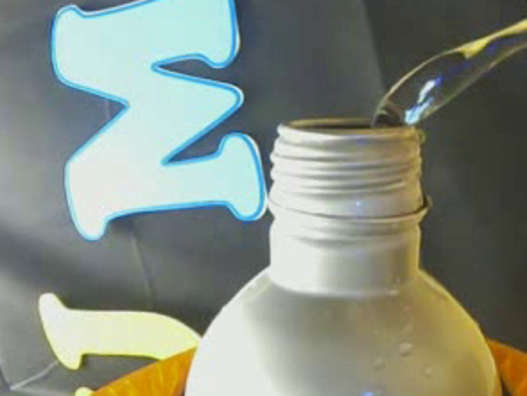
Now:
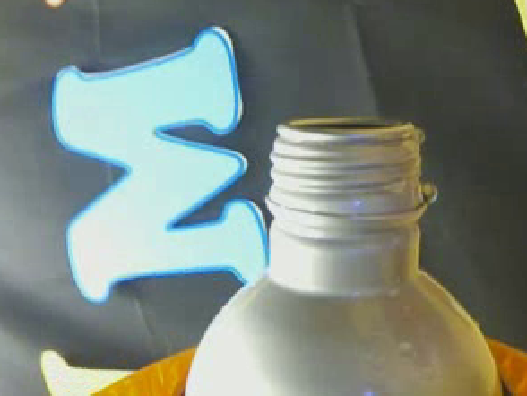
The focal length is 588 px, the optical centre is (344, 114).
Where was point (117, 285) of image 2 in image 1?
[113, 222]
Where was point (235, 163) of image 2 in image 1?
[232, 97]
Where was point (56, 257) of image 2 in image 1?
[54, 195]
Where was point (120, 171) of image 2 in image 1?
[119, 106]
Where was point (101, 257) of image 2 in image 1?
[98, 194]
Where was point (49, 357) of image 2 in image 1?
[46, 300]
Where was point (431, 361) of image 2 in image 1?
moved
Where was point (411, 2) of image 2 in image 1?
out of view
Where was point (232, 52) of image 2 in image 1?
out of view
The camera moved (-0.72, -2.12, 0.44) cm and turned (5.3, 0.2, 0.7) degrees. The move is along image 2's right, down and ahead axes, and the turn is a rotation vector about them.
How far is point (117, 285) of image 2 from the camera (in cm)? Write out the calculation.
Same point in image 1: (113, 222)
Lens distortion: too large to triangulate
Depth by eye ≈ 67.1 cm
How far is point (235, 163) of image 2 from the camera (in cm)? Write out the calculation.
Same point in image 1: (232, 97)
Lens distortion: too large to triangulate
Depth by eye ≈ 66.1 cm
